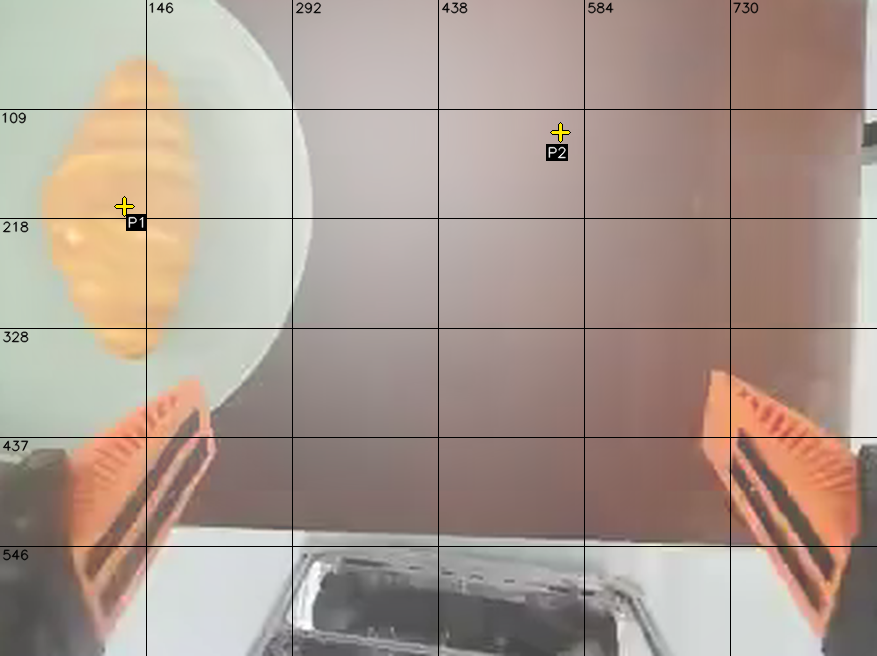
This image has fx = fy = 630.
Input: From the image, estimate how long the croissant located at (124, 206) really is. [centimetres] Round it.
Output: 14
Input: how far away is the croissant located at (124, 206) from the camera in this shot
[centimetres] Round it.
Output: 28
